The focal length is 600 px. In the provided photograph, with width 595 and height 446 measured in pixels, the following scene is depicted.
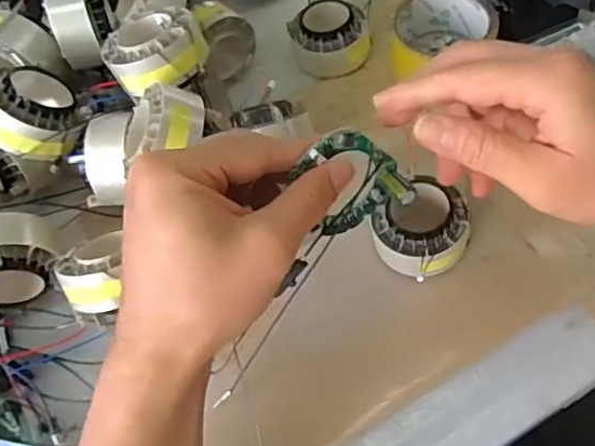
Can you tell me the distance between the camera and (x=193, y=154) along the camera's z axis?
0.27 meters

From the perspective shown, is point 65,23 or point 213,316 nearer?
point 213,316

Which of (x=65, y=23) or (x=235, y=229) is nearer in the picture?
(x=235, y=229)

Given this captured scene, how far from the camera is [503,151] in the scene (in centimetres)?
26.5

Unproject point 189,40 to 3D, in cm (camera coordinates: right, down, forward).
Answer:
(-6.9, -12.3, 41.6)

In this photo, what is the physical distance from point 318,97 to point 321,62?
29 mm

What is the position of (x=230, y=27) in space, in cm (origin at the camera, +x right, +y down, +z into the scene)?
(-5.0, -15.7, 49.3)

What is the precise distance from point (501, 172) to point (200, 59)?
242mm

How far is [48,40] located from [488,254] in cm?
36.1

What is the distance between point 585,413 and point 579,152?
34.9cm

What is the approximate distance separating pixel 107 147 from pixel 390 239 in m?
0.20

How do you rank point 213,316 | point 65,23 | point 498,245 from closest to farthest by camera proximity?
1. point 213,316
2. point 498,245
3. point 65,23

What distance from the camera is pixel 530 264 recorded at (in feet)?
1.31

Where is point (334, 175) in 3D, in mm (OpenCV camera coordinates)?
(20, -23, 293)

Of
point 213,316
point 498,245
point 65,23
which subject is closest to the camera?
point 213,316

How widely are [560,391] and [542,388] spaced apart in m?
0.01

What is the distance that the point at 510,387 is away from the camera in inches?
14.22

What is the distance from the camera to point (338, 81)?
504 millimetres

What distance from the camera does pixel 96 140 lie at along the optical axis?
1.426 feet

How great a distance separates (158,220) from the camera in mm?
256

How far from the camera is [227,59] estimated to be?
499 mm

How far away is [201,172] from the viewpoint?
26.1cm
